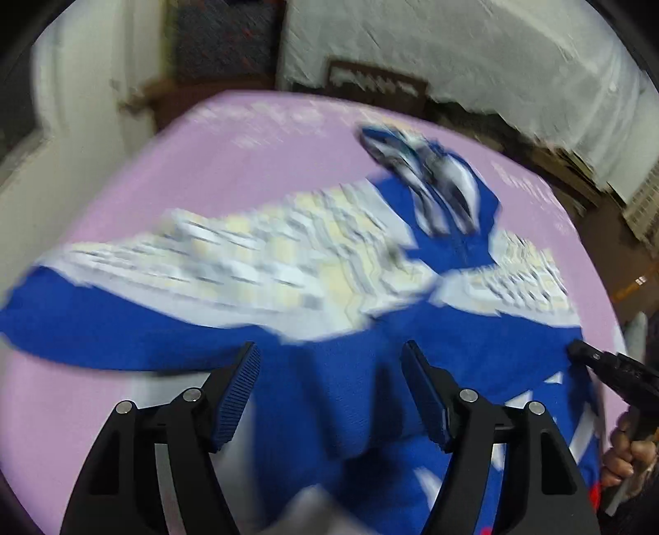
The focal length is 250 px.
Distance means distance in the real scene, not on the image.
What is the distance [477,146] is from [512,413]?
62.4 cm

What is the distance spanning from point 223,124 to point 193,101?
2.872 ft

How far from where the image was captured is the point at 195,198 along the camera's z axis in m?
0.224

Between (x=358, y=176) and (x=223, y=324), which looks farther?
(x=358, y=176)

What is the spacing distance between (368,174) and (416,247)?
0.431 feet

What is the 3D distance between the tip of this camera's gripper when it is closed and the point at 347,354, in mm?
27

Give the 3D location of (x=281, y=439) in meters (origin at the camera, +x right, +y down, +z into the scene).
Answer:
(-0.027, 0.087, 0.118)

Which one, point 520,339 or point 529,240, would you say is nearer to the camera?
point 520,339

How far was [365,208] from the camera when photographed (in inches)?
8.94

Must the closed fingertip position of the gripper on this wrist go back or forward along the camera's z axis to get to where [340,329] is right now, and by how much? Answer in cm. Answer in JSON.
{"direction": "forward", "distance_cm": 3.3}

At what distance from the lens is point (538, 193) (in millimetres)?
434

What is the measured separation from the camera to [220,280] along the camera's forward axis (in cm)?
17.3

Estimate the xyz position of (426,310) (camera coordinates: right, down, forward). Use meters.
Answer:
(0.074, 0.022, 0.186)

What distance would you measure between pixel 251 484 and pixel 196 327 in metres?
0.103

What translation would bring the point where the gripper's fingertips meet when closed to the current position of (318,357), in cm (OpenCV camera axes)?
(-0.7, 1.1, 1.6)

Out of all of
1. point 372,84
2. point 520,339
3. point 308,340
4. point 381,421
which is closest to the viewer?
point 381,421

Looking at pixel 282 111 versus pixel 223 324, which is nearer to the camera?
pixel 223 324

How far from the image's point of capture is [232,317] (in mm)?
160

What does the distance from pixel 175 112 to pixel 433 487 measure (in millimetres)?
1455

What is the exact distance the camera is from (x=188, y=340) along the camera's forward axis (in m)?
0.140

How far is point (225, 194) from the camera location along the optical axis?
23.4 centimetres

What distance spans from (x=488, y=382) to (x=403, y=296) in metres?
0.099

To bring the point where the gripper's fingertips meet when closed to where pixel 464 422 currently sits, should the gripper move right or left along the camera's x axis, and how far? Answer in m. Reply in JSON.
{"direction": "right", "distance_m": 0.042}

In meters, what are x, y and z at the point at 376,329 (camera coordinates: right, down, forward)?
(0.031, 0.033, 0.169)

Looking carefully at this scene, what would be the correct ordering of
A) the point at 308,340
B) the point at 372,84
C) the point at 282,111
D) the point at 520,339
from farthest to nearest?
1. the point at 372,84
2. the point at 282,111
3. the point at 520,339
4. the point at 308,340

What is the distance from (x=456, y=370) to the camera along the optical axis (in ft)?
0.521

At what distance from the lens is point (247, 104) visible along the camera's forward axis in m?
0.390
